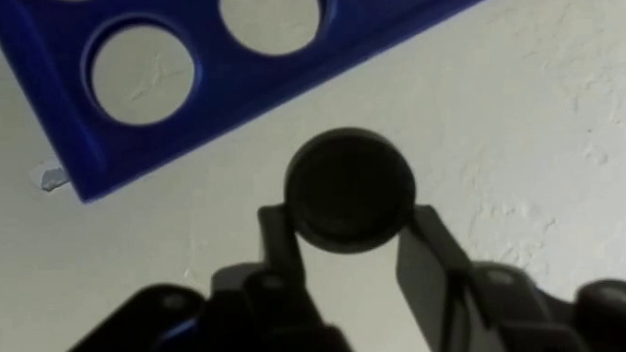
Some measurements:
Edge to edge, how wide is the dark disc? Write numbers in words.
three centimetres
